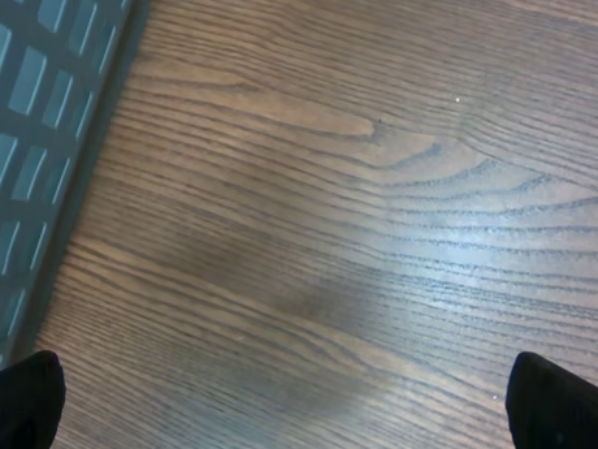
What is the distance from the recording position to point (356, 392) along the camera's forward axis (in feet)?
0.803

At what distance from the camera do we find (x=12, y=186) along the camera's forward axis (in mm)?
176

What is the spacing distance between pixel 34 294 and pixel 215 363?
109 millimetres

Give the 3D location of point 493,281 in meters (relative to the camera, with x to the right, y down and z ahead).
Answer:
(0.110, 0.032, 0.244)

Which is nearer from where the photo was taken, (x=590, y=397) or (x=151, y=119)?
(x=590, y=397)

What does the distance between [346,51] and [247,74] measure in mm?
62

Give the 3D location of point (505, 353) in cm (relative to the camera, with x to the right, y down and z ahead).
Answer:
(11.5, 7.2, 24.1)

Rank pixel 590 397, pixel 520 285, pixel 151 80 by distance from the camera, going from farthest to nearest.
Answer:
pixel 151 80
pixel 520 285
pixel 590 397

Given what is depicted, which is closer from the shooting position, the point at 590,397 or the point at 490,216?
the point at 590,397

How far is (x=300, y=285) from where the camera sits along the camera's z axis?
0.250 metres

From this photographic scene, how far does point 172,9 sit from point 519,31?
0.212 metres

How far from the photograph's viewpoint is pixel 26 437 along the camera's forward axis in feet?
0.261

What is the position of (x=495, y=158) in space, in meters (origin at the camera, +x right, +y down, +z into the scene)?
(0.113, -0.038, 0.248)

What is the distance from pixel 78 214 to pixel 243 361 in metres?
0.139

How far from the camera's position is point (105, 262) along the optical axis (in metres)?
0.258

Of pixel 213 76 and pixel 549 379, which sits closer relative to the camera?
pixel 549 379

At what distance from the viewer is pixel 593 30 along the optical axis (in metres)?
0.249

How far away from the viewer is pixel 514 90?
25.0 cm

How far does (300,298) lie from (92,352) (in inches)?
5.29

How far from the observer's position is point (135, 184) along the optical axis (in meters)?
0.260

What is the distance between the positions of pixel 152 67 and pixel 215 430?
0.227 m

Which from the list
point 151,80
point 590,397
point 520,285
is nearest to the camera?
point 590,397

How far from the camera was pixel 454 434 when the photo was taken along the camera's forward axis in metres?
0.240
